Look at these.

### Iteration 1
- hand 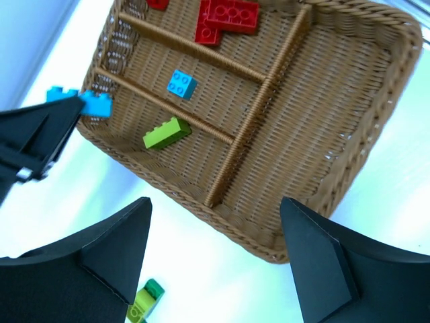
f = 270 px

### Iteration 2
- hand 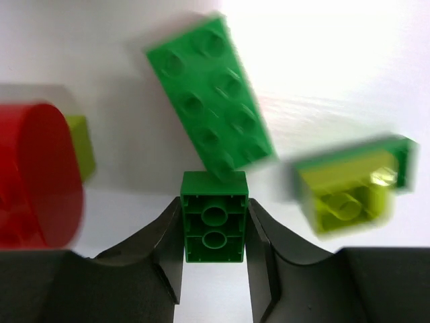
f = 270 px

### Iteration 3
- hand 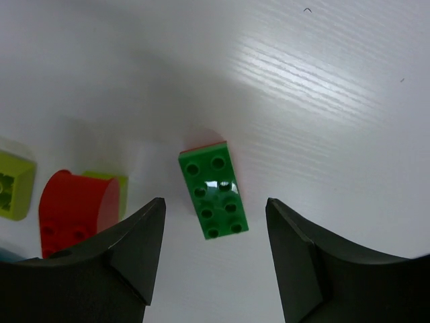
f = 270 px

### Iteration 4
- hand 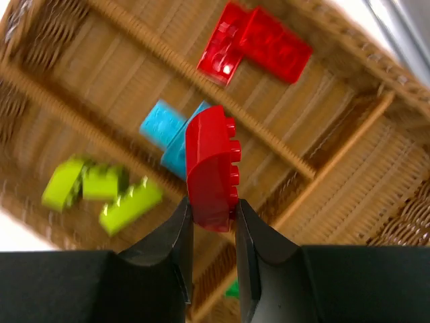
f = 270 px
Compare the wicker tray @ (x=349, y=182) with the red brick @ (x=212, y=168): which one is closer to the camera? red brick
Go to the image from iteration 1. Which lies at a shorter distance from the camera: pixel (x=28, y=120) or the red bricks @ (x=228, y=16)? pixel (x=28, y=120)
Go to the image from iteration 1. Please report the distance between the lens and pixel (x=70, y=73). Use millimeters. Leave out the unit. 511
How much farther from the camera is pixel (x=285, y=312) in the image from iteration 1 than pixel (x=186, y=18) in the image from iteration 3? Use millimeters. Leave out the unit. 201
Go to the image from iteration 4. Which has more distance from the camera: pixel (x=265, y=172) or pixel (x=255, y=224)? pixel (x=265, y=172)
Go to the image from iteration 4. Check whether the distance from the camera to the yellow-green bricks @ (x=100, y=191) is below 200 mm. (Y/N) N
